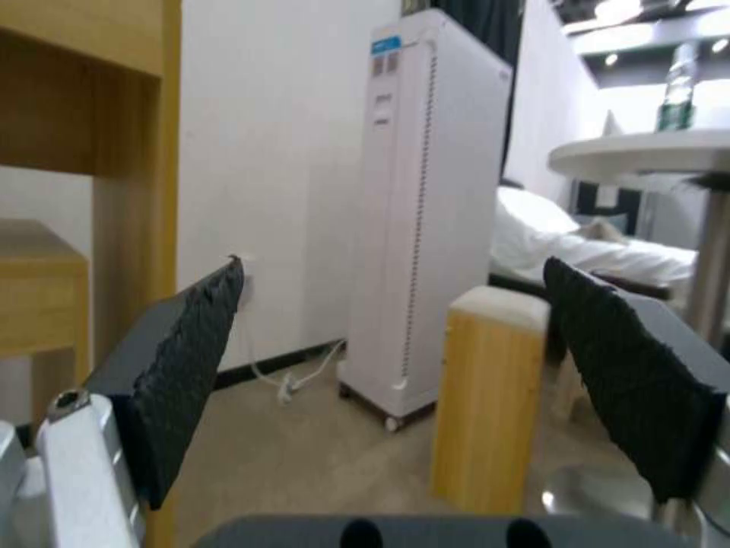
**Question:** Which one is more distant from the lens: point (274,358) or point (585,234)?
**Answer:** Point (585,234)

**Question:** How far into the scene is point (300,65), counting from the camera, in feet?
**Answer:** 5.1 ft

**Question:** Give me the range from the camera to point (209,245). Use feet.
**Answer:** 4.4 ft

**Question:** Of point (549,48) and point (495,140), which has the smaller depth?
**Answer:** Point (495,140)

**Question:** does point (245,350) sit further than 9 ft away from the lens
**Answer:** No

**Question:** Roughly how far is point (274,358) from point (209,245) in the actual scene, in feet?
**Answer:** 1.6 ft

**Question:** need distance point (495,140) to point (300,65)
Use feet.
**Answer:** 2.7 ft

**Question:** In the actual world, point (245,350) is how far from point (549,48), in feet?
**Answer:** 11.6 ft

